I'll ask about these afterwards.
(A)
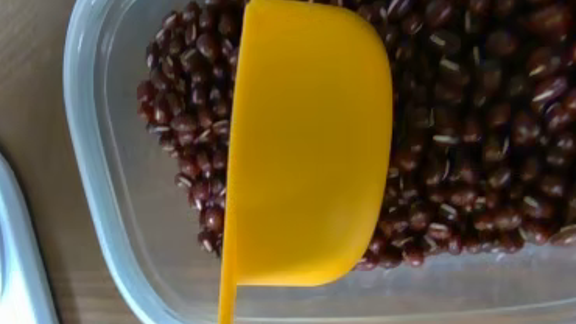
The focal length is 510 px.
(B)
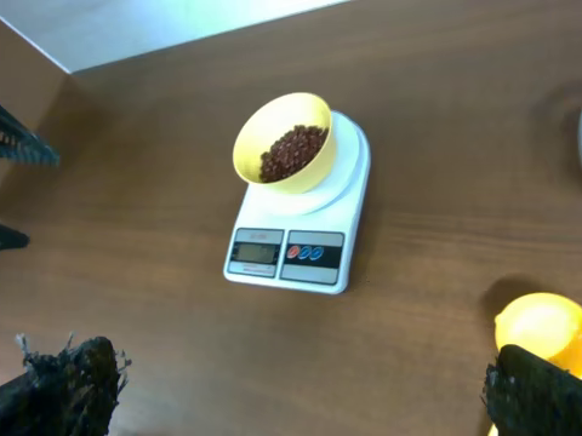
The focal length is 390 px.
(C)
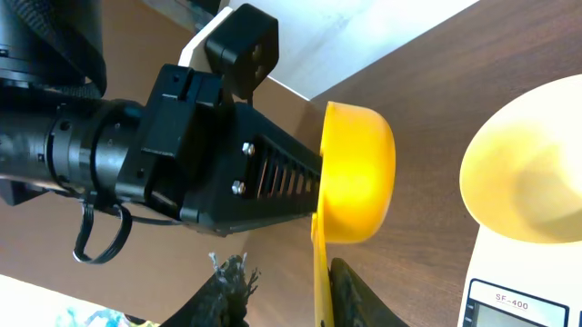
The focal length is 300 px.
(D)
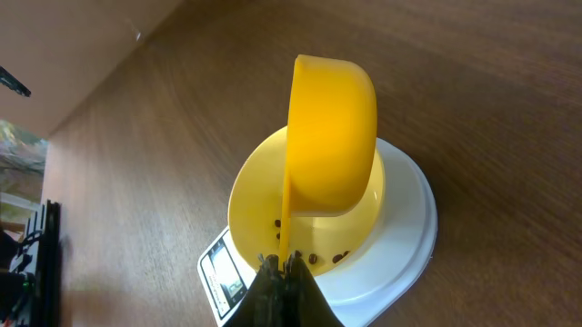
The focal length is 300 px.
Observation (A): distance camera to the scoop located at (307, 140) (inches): 4
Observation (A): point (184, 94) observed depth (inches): 6
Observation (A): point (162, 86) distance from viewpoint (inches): 6
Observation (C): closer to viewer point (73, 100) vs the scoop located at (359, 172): scoop located at (359, 172)
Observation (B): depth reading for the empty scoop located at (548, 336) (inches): 11
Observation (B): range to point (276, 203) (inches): 18
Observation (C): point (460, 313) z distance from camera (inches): 10
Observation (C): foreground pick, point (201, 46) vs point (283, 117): point (201, 46)
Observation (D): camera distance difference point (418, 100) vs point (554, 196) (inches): 4
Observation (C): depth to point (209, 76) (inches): 5
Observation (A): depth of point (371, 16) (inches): 5
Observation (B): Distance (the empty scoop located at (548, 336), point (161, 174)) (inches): 22
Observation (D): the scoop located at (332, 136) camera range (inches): 4
